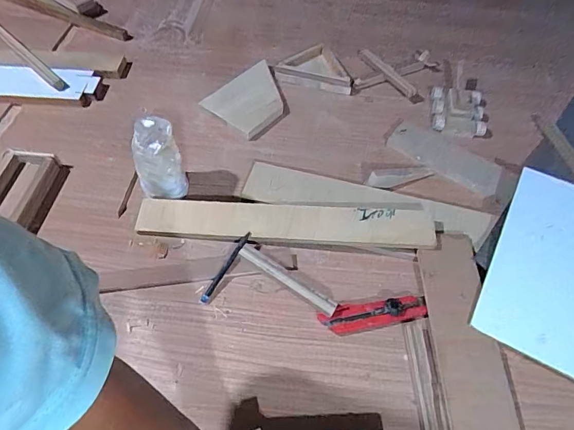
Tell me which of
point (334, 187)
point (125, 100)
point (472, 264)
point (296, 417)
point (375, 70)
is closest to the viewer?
point (296, 417)

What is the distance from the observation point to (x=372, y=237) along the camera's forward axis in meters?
0.519

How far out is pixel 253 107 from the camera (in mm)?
679

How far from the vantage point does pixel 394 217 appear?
532 millimetres

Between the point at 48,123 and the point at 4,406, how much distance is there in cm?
60.8

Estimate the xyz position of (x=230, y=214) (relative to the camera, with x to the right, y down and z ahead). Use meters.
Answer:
(-0.077, -0.001, 0.541)

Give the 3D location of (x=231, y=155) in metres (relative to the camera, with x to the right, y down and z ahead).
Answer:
(-0.089, -0.096, 0.635)

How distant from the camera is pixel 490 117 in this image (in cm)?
69.7

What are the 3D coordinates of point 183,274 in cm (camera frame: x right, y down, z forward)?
(-13.3, 7.7, 51.4)

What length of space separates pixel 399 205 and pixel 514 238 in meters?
0.149

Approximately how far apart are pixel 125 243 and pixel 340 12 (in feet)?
2.204

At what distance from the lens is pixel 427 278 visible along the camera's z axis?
1.654ft

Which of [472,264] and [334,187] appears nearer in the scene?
[472,264]

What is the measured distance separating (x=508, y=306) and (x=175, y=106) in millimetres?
586

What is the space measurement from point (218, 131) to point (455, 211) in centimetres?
39.1

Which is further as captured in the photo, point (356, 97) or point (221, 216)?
point (356, 97)

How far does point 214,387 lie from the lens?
1.447ft

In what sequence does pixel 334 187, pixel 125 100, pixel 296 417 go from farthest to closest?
pixel 125 100
pixel 334 187
pixel 296 417

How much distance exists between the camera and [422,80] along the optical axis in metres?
0.761

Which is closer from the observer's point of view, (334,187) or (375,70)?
(334,187)

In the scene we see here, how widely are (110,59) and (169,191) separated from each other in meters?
0.369

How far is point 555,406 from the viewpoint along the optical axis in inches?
17.27

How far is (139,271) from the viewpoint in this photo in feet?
1.680
